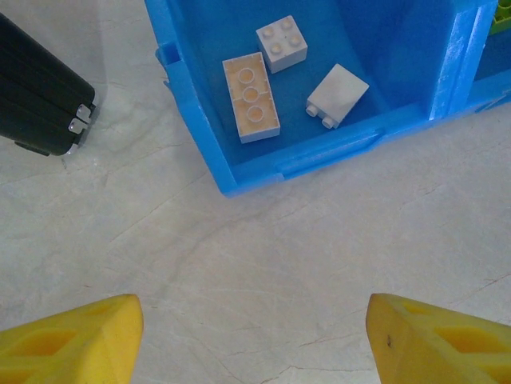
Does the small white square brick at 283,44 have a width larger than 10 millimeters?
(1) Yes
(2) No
(1) Yes
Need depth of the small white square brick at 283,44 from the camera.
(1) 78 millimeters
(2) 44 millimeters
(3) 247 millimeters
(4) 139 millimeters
(3) 247 millimeters
